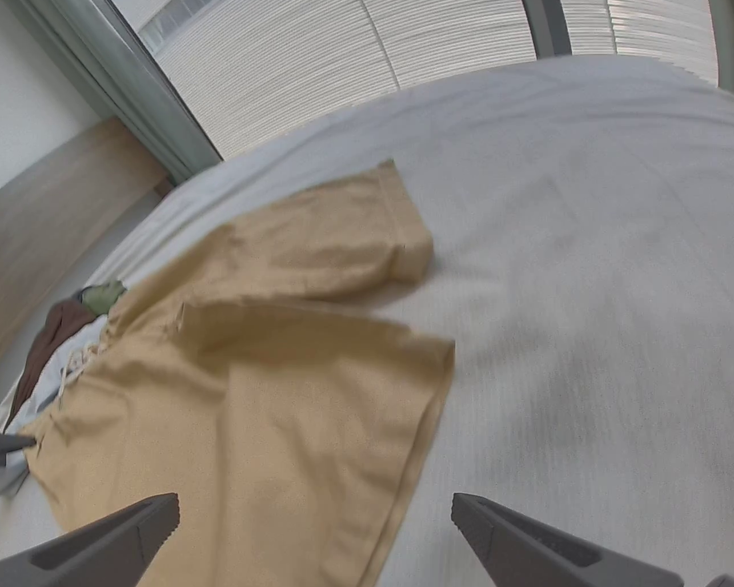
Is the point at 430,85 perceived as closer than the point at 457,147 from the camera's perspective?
No

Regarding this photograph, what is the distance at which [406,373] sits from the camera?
149 mm

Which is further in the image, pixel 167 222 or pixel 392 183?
pixel 167 222

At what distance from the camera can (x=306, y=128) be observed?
875 millimetres

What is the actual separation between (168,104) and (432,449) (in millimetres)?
1449

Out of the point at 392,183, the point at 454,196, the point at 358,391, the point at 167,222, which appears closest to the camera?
the point at 358,391

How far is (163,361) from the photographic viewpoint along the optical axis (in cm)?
22.0

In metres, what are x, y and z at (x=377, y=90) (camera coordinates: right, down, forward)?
(0.061, -0.735, 0.998)

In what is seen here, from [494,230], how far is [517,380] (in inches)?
4.70

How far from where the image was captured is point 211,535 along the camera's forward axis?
11.1 cm

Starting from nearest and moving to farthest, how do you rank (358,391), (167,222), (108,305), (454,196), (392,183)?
(358,391)
(454,196)
(392,183)
(108,305)
(167,222)

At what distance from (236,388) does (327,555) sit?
12.8 centimetres

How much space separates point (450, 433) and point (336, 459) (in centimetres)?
5.6

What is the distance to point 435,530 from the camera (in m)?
0.092

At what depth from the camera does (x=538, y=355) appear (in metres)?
0.131

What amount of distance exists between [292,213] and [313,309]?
212mm

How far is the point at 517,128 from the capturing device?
0.350 m

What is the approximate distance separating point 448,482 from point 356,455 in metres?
0.045

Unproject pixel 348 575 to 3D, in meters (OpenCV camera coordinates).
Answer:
(-0.003, 0.112, 0.086)

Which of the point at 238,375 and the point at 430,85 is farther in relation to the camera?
the point at 430,85

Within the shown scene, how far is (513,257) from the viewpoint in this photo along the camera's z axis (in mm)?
184

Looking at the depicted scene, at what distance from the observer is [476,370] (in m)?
0.137

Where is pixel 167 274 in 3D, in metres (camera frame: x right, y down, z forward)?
(-0.240, -0.031, 0.313)
